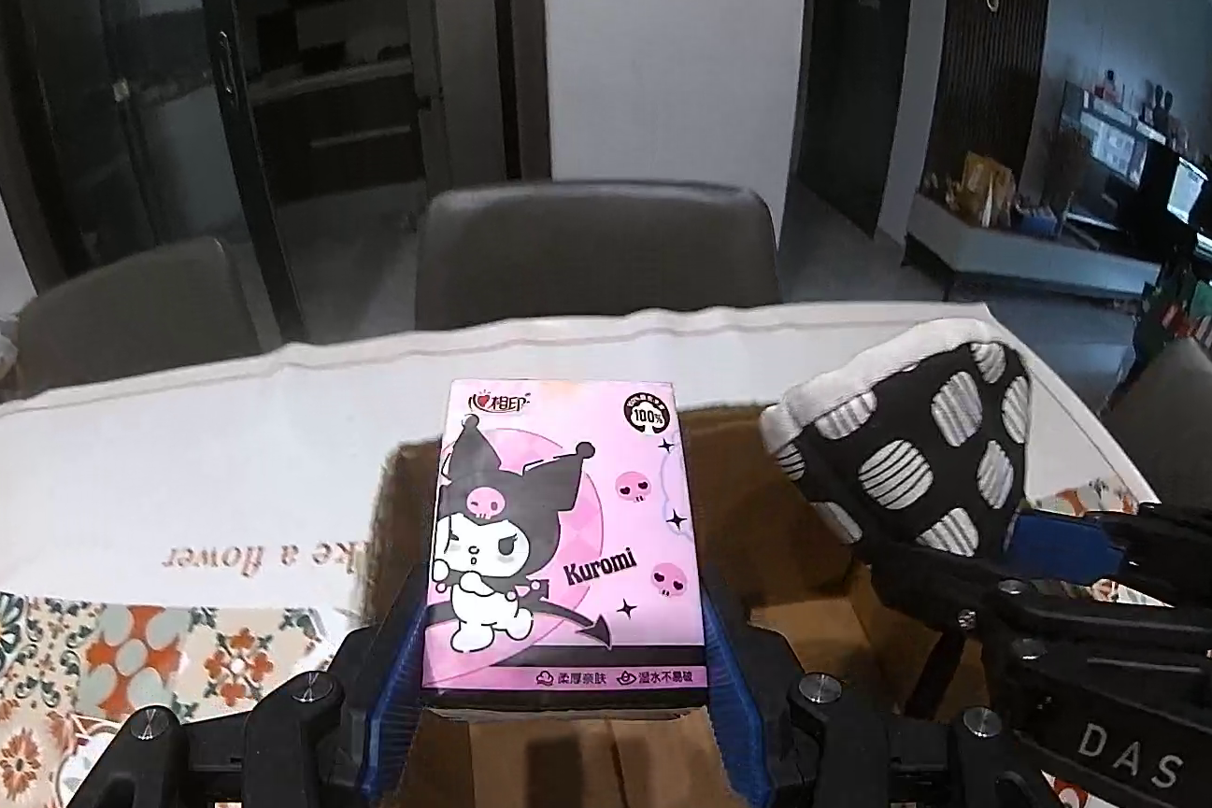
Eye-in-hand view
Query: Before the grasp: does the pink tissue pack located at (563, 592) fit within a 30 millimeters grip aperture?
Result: no
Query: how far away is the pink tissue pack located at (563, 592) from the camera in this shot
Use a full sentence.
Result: The z-distance from the camera to the pink tissue pack located at (563, 592) is 99 millimeters.
